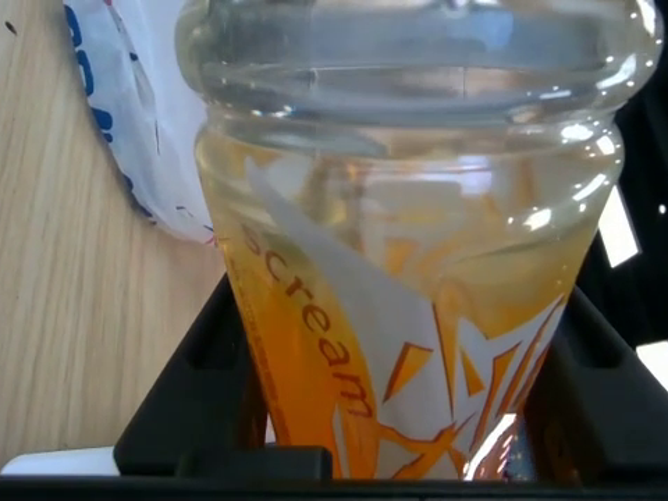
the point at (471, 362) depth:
6.9 centimeters
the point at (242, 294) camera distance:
7.6 centimeters
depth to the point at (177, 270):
25.8 centimeters
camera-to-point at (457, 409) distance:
7.3 centimeters
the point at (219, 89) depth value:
6.9 centimeters
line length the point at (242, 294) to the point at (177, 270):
19.6 centimeters
